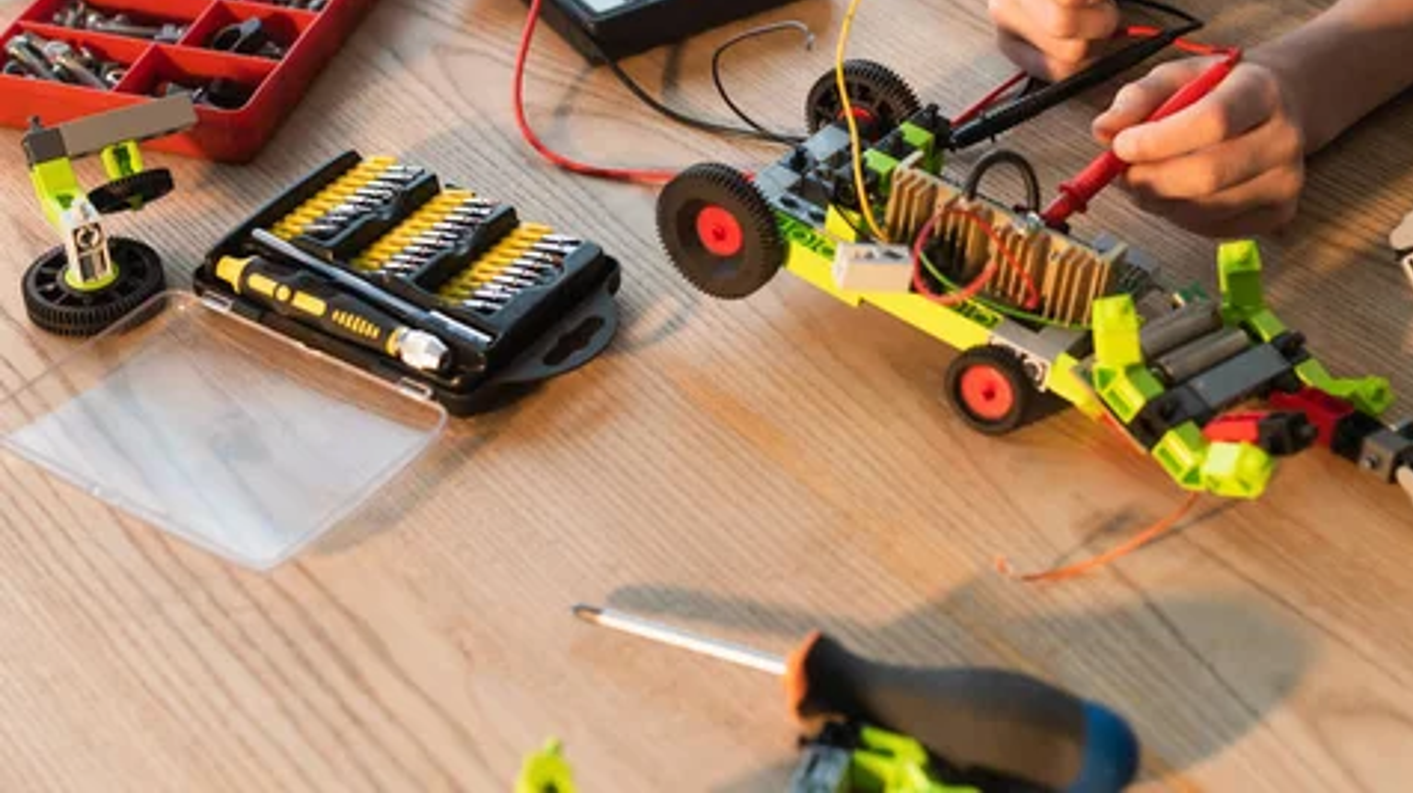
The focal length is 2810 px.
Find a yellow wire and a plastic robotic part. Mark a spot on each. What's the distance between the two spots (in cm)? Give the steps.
Yellow wire: pixel (841, 78), depth ~ 98.6 cm
Plastic robotic part: pixel (78, 224), depth ~ 94.7 cm
Difference in the image plane ~ 26.2 cm
Depth difference = 98.6 - 94.7 = 3.9 cm
Distance = sqrt(difference in the image plane**2 + depth difference**2) = sqrt(26.2**2 + 3.9**2) = 26.5 cm
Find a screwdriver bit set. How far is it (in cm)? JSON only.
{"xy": [420, 283], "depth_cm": 95.7}
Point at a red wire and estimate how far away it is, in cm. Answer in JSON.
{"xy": [538, 10], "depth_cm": 110.2}
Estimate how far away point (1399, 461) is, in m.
0.91
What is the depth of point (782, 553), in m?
0.89
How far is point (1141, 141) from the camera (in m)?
0.97
